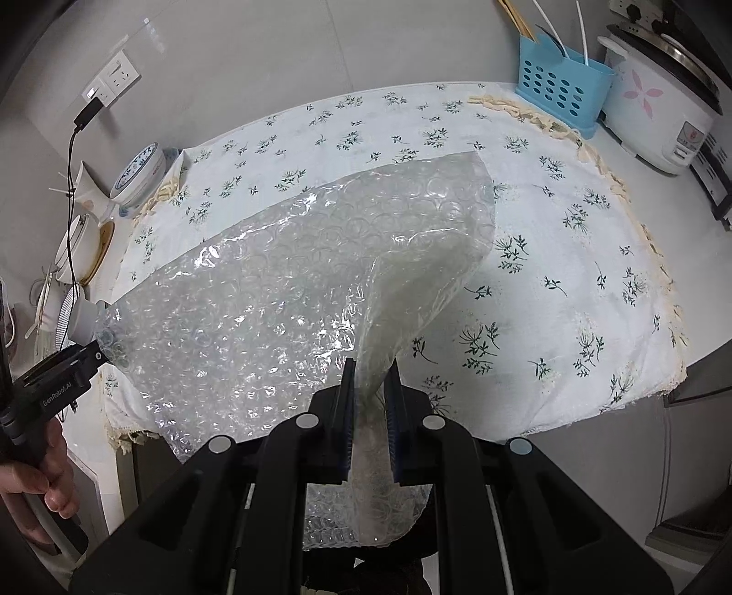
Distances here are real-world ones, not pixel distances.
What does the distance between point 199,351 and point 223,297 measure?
1.48 inches

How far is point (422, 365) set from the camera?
232mm

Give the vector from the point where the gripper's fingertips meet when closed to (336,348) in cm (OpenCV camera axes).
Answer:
(-1.9, -1.2, 0.8)

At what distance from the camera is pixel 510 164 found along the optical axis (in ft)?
0.974

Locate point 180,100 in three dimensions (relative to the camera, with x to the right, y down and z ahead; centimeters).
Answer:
(-38.8, -39.7, 35.9)

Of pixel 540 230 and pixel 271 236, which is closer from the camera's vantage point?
pixel 271 236

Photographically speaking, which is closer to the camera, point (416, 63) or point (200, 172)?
point (416, 63)

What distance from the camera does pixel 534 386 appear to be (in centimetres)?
20.3

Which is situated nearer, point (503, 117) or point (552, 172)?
point (552, 172)

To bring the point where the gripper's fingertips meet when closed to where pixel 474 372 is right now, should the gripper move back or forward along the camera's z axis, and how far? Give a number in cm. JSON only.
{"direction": "forward", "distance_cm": 9.1}

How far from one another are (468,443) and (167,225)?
525 mm

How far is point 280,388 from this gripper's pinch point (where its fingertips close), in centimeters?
5.1

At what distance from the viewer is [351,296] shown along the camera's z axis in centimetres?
14.0

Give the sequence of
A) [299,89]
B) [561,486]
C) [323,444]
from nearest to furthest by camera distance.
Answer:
[561,486] → [323,444] → [299,89]

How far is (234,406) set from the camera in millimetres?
137

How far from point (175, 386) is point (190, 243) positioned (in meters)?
0.285

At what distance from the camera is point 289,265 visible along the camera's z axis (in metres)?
0.149

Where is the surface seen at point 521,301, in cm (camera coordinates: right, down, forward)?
(13.6, 0.3, 23.5)

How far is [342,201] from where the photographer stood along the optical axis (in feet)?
0.492

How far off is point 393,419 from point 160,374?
16.4cm

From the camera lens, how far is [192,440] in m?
0.134

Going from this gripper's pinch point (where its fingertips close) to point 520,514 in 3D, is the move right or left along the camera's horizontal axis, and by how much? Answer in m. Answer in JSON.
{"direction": "right", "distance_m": 0.032}

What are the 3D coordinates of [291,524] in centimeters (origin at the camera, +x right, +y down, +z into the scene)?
(-1.6, 4.3, 3.9)

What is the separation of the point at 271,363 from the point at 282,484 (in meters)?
0.096

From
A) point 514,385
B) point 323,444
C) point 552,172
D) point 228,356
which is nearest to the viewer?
point 323,444

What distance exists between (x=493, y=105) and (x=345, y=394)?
47.3 cm

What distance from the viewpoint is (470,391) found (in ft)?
0.705
